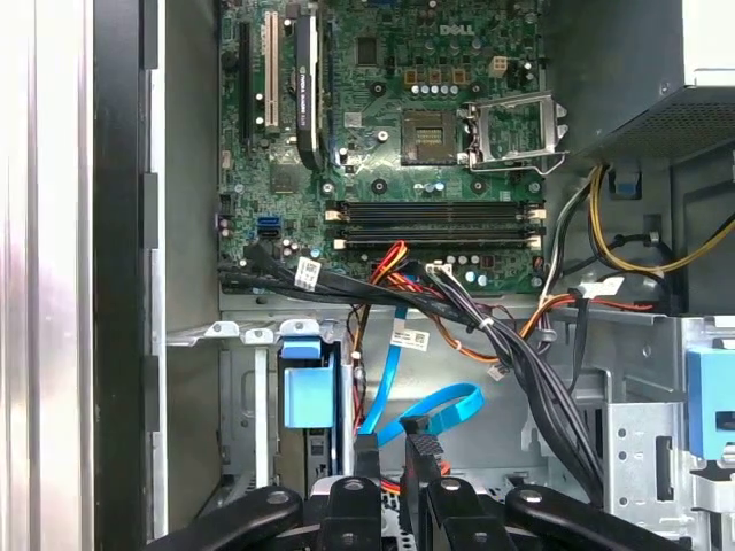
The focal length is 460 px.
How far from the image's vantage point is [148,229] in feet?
0.615

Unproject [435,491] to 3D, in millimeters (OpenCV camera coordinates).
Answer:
(18, 52, 112)

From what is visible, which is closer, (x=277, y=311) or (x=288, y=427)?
(x=288, y=427)

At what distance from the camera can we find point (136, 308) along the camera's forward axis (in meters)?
0.183

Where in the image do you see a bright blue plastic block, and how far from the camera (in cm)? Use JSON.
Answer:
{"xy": [307, 392], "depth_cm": 20.0}

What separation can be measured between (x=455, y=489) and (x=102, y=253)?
15.9cm

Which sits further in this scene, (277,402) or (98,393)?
(277,402)

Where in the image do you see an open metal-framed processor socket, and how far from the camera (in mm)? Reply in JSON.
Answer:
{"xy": [511, 121], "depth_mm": 345}

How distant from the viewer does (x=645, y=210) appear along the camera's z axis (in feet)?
1.172

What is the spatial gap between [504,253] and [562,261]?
0.043m

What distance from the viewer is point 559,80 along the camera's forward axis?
12.96 inches

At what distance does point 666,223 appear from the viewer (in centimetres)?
35.6

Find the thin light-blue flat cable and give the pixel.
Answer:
[464, 406]

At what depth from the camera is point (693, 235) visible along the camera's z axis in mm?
339

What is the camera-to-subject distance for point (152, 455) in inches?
7.38

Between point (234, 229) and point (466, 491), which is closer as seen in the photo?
point (466, 491)

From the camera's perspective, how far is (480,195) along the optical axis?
1.132 ft

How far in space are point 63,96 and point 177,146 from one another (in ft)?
0.596

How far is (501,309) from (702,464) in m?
0.142

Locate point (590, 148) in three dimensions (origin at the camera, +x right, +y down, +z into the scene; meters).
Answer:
(0.148, -0.086, 0.297)
